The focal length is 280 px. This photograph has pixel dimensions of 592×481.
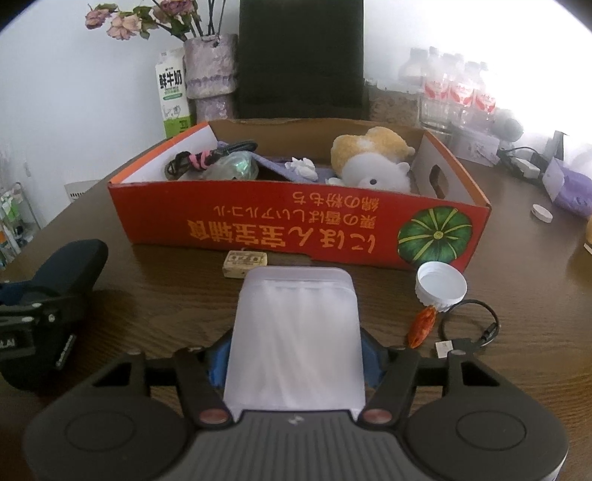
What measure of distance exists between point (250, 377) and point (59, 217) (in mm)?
461

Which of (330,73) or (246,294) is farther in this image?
(330,73)

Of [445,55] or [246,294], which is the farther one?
[445,55]

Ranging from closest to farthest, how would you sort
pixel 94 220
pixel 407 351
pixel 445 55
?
pixel 407 351, pixel 94 220, pixel 445 55

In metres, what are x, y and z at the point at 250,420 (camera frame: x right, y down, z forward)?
(-0.010, 0.038, 0.050)

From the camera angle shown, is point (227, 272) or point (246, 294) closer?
point (246, 294)

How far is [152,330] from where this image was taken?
0.578 ft

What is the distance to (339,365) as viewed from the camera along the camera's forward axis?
0.339 feet

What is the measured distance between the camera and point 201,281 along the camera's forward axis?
215 millimetres

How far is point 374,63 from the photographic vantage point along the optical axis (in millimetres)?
531

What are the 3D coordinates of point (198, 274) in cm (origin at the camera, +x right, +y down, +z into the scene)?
(-8.2, 2.8, 22.1)

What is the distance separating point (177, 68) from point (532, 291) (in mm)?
763

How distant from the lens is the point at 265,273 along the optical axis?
140mm

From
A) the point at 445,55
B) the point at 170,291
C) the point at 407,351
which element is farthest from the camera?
the point at 445,55

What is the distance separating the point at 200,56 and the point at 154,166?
14.81 inches

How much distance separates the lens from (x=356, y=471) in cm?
3.5

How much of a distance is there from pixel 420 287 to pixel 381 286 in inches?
1.26

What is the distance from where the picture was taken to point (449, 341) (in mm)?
153

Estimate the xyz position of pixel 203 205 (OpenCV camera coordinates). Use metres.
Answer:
(-0.073, -0.029, 0.211)

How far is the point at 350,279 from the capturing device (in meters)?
0.14

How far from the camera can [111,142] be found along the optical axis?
787 mm

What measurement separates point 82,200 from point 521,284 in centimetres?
63.1

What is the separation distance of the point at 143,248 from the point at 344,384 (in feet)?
0.79
